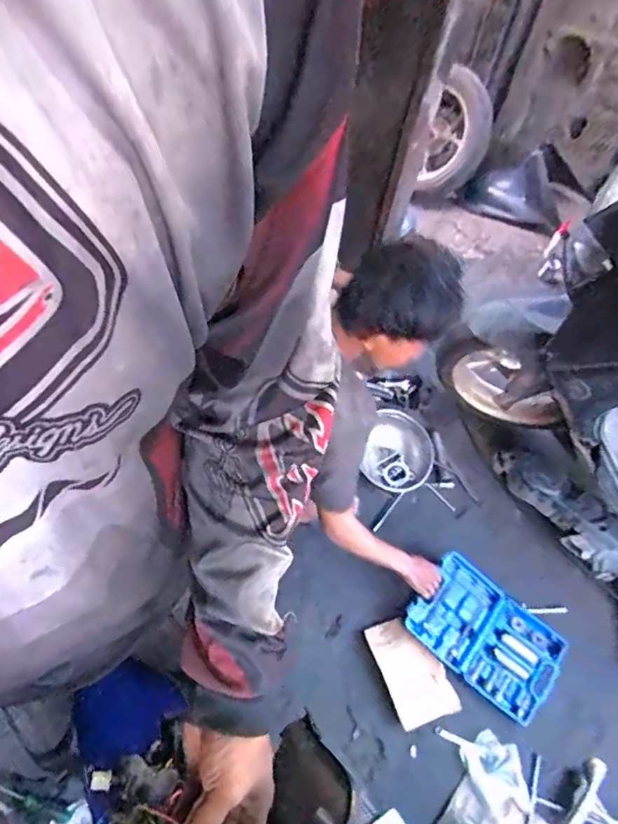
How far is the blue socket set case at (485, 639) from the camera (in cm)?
133.3
